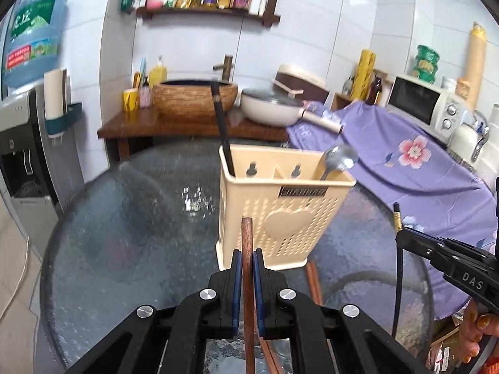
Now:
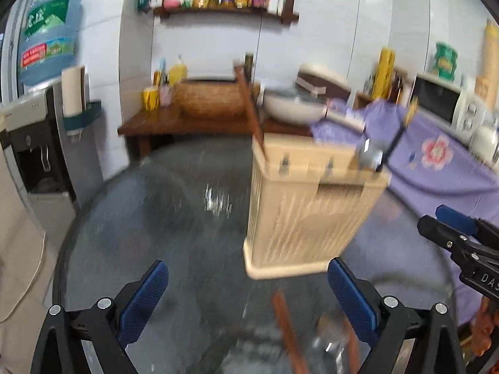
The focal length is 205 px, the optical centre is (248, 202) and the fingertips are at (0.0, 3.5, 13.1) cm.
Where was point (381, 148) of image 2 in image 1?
[347, 153]
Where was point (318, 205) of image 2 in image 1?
[282, 207]
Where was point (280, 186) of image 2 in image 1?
[244, 189]
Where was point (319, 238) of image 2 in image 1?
[286, 238]
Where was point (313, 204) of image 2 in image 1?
[277, 206]
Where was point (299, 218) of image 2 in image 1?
[264, 219]
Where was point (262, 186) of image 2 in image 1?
[227, 189]
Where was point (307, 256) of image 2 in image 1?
[276, 254]
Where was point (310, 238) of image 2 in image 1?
[277, 238]
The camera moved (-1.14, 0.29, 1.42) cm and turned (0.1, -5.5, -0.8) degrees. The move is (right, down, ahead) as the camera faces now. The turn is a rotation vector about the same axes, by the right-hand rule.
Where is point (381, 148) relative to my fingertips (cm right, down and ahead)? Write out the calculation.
Match in image 1: (347, 153)
Lens distortion: too large to triangulate
Depth: about 19.7 cm
Right of the camera: about 15.5 cm
Down from the camera: about -6.2 cm
Offset = (right, down, depth) - fingertips = (15.5, -6.2, 19.7) - (0.0, 3.5, 13.1) = (15.5, -9.7, 6.6) cm
Between the fingers? no
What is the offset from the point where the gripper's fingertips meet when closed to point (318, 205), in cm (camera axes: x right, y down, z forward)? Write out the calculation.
Match in image 1: (282, 207)
Lens distortion: too large to triangulate
Depth: about 18.2 cm
Right of the camera: about 6.5 cm
Down from the camera: about 0.4 cm
Offset = (right, down, depth) - fingertips = (6.5, 0.4, 18.2) - (0.0, 3.5, 13.1) = (6.5, -3.1, 5.1) cm
Between the fingers? no
